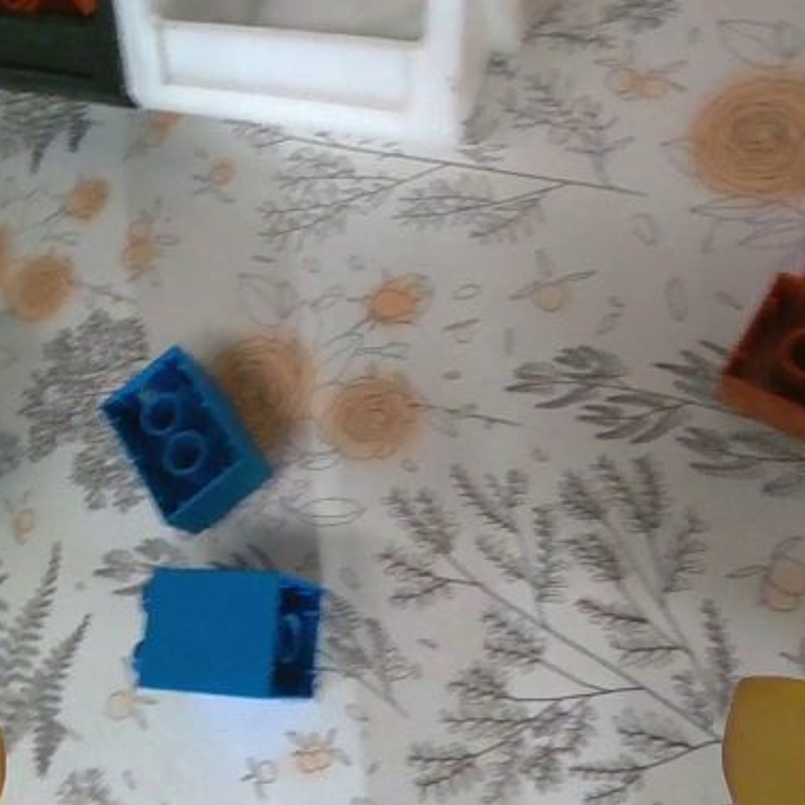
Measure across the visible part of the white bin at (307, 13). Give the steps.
True size ≈ 13.2 cm
Edge pixels: (120, 20), (524, 20)
Apparent size = 524 - 120 = 404 px
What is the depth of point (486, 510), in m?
0.233
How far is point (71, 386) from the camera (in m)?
0.295
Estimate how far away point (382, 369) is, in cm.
25.8
